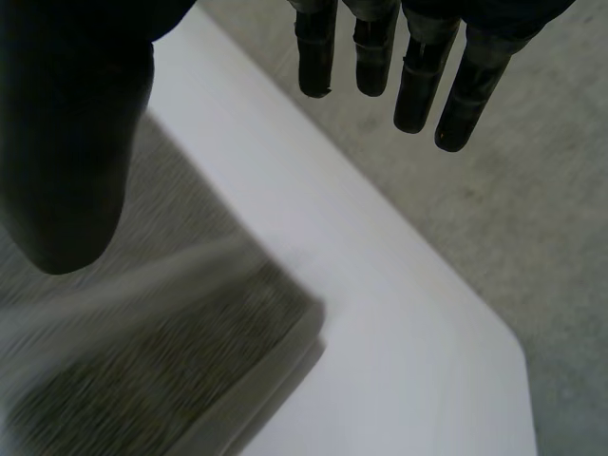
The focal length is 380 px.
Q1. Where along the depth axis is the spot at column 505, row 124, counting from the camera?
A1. 22.1 inches.

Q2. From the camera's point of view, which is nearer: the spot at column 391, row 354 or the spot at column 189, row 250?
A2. The spot at column 189, row 250.

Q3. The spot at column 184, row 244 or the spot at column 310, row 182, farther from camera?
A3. The spot at column 310, row 182.

